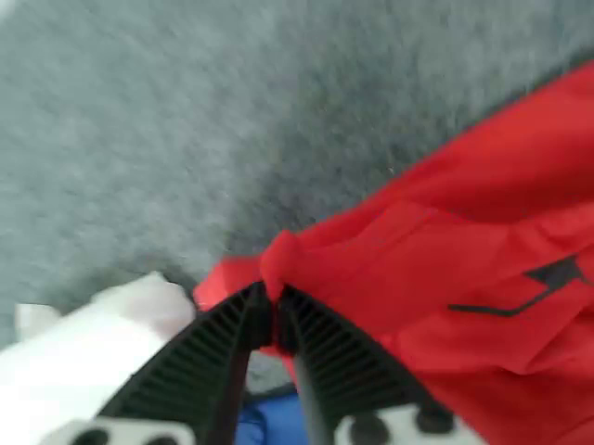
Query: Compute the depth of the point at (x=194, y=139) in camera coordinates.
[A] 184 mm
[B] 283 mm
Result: B
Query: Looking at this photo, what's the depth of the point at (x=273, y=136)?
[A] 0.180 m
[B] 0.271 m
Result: B
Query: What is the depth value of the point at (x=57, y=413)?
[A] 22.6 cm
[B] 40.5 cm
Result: A
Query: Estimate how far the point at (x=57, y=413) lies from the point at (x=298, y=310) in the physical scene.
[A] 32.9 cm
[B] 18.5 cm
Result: B
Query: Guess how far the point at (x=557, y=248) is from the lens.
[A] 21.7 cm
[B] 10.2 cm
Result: A
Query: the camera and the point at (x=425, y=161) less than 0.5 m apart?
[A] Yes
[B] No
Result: A
